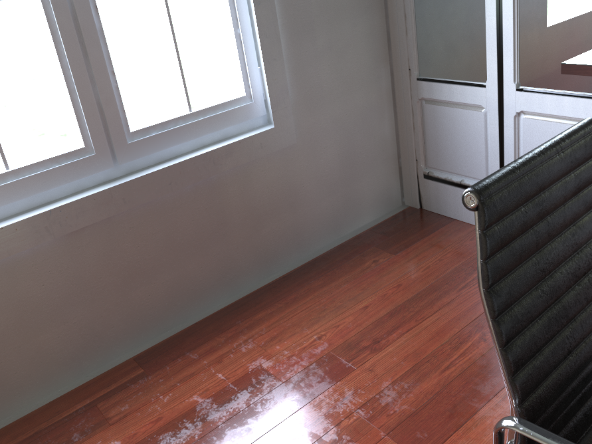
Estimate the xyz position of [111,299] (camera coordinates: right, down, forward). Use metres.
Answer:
(-0.73, 0.30, 2.36)

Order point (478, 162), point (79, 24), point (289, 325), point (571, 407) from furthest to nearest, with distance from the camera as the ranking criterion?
point (478, 162) > point (289, 325) > point (79, 24) > point (571, 407)

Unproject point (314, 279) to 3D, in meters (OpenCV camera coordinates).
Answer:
(0.09, 0.26, 2.73)

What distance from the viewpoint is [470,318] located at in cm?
230

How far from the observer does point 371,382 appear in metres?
2.08

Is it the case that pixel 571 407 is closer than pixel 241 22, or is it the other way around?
pixel 571 407

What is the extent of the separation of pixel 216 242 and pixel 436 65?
4.36ft

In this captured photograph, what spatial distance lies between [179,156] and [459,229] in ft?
4.69

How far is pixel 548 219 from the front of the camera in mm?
1083

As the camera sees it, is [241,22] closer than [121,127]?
No

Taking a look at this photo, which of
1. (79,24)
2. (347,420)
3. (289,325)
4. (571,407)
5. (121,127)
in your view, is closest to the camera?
(571,407)

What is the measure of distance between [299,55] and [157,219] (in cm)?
96

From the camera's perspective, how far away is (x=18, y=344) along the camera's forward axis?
2177mm

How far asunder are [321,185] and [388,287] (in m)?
0.62

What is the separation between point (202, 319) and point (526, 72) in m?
1.73

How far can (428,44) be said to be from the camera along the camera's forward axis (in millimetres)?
2750

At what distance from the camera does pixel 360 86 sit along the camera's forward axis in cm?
288

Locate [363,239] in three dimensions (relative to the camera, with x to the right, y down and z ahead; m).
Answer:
(0.34, 0.09, 2.99)

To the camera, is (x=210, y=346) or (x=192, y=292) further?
(x=192, y=292)

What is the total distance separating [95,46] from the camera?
211 cm

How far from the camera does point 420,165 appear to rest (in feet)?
10.1

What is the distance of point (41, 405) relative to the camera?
7.42ft

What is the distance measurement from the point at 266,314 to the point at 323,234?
0.62 metres
